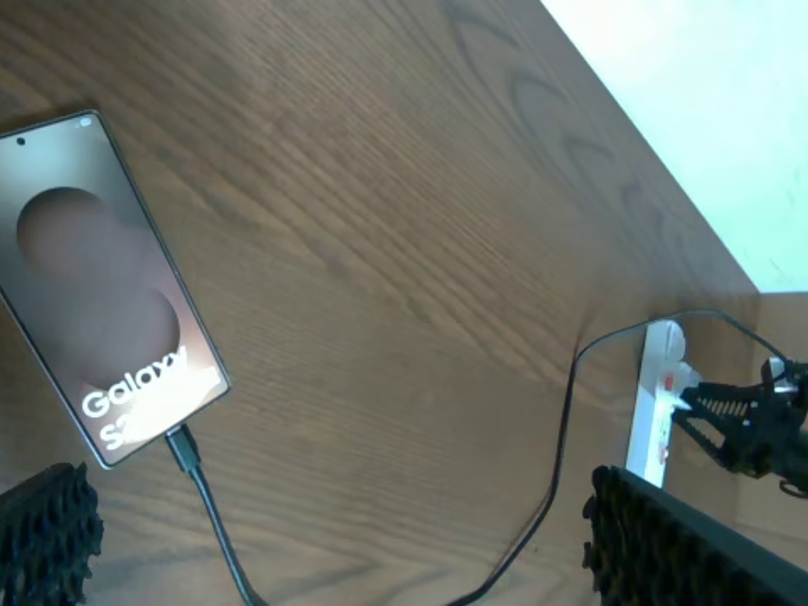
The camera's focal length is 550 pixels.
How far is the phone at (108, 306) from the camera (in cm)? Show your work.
Actual size ≈ 15.9 cm
Edges: (8, 134), (177, 424)
Apparent size = √((177 − 8)² + (424 − 134)²) = 336 px
Distance from the camera = focal length × actual size ÷ apparent size = 550 × 15.9 ÷ 336 = 26.0 cm
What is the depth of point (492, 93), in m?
0.484
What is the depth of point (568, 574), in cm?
56.8
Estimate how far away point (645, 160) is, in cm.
69.3
